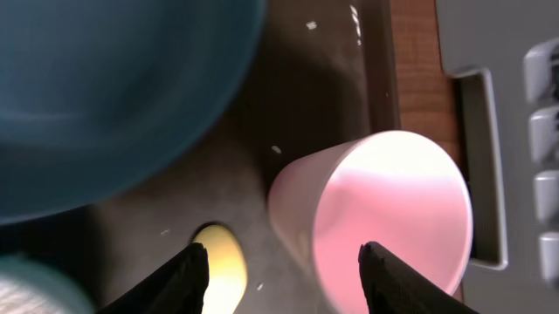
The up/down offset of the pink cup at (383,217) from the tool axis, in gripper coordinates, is 2.3 cm down.
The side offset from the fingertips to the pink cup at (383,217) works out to 5.6 cm to the right.
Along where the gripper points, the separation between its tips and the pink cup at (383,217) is 5.1 cm.
